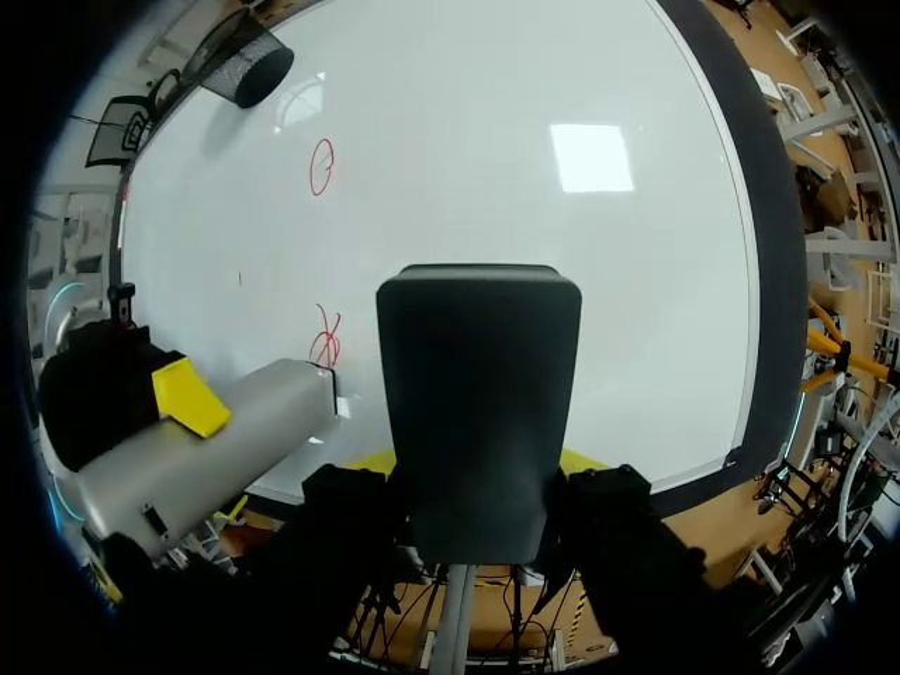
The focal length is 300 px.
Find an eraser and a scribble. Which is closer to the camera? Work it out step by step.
Eraser: at (480, 400), depth ≈ 7.6 cm
Scribble: at (326, 342), depth ≈ 20.6 cm
Comparison: 7.6 < 20.6
Closer to the camera: eraser
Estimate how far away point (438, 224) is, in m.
0.182
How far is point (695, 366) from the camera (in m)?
0.183
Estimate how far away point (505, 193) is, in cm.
17.4
